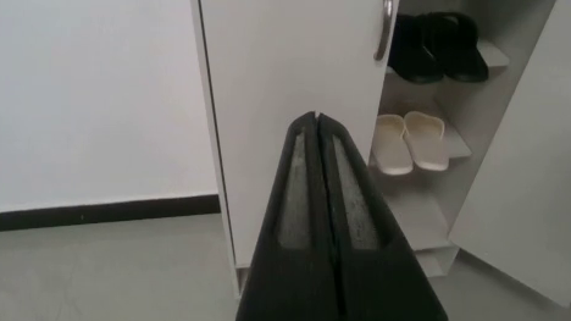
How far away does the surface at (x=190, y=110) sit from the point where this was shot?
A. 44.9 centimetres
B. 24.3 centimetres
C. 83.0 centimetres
C
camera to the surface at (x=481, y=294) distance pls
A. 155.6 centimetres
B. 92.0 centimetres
B
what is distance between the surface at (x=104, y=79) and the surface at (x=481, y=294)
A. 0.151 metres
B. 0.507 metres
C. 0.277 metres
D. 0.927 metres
D
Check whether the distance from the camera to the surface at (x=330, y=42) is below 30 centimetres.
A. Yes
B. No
B
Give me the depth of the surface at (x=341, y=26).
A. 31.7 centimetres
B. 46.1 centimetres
B
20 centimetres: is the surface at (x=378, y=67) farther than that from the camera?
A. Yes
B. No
A
